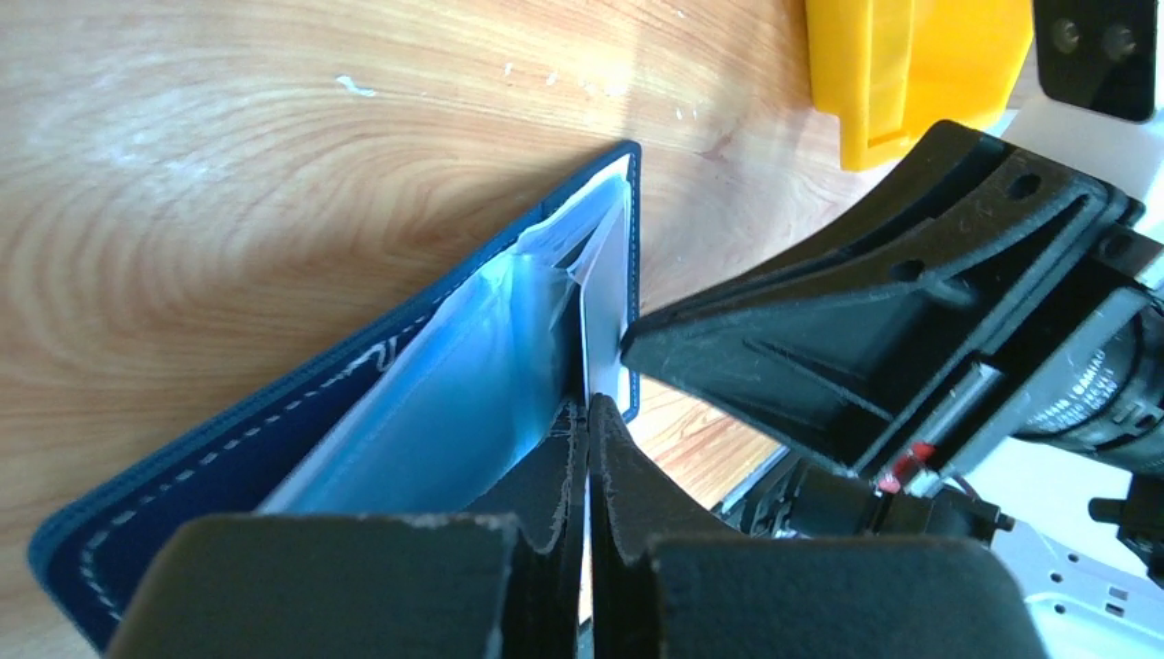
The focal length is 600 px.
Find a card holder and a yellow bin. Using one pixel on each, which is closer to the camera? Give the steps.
Card holder: pixel (216, 472), depth ≈ 10.0 cm
Yellow bin: pixel (903, 44), depth ≈ 22.5 cm
Compare the depths: 10.0 < 22.5
Answer: card holder
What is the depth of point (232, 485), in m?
0.102
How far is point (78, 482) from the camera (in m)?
0.088
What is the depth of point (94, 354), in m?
0.084
